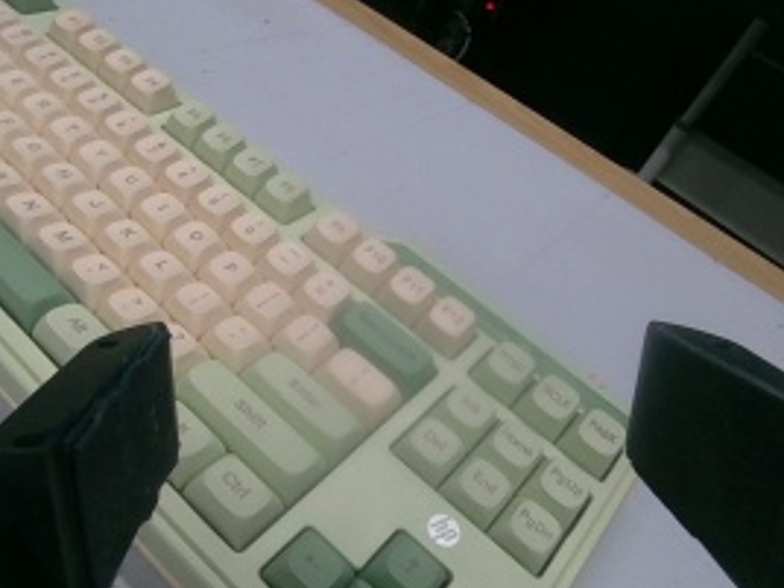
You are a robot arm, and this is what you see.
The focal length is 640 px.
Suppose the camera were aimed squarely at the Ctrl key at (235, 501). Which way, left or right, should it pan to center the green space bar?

left

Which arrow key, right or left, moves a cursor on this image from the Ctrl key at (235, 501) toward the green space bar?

left

